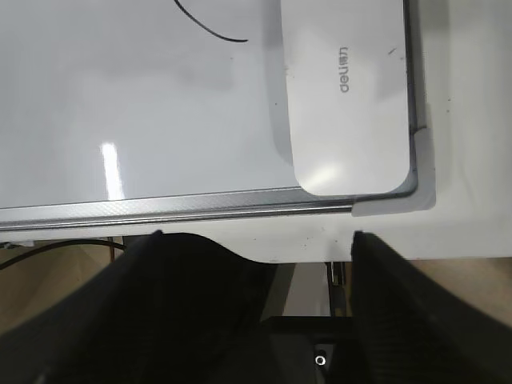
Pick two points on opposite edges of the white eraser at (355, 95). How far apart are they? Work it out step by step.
True span ≈ 6.1 cm
Endpoints: (287, 98), (408, 94)
Span in pixels = sqrt((408 - 287)^2 + (98 - 94)^2) = 121 px
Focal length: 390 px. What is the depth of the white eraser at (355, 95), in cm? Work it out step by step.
Depth = focal length * true span / span in pixels = 390 * 6.1 / 121 = 19.7 cm
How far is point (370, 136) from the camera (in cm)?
20.4
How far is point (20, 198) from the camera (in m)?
0.29
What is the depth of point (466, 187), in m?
0.24
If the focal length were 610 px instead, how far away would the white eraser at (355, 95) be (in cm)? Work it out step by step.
Depth = focal length * true span / span in pixels = 610 * 6.1 / 121 = 30.8 cm
